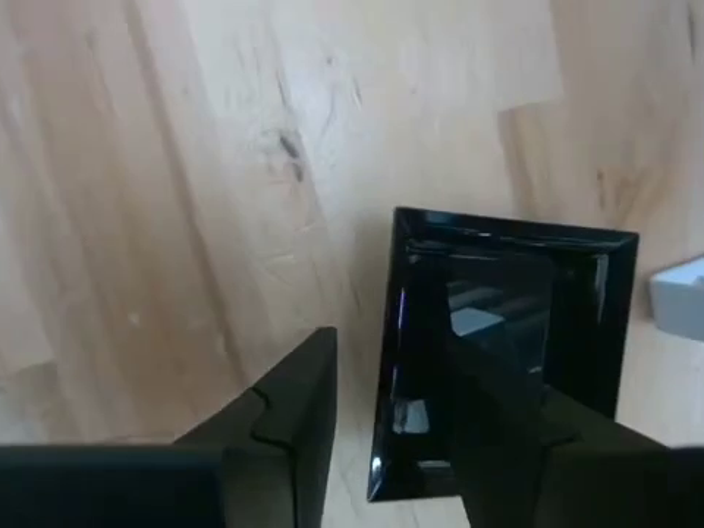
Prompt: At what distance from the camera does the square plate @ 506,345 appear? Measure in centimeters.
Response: 10.7 centimeters

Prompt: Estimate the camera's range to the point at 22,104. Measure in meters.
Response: 0.091 meters

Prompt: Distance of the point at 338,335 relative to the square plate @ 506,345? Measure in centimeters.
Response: 3.8 centimeters

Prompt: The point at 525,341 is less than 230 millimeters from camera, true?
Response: Yes

